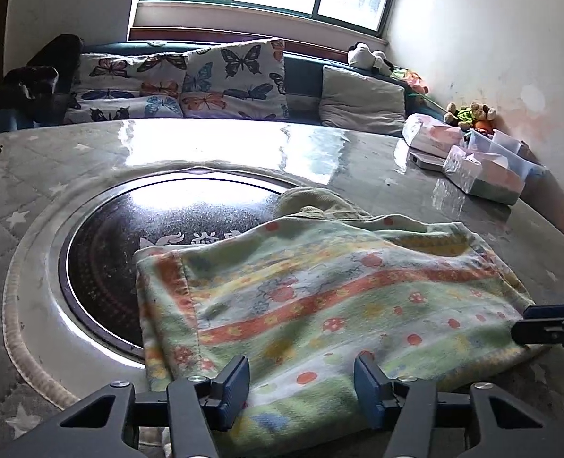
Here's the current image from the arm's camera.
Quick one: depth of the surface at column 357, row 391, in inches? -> 5.2
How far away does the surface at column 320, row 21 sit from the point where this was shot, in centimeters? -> 250.9
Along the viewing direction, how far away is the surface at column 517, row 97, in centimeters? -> 166.2
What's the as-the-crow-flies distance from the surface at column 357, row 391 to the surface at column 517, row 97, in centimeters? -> 223.2
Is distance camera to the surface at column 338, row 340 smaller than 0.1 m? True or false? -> false
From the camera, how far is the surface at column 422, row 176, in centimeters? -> 52.2
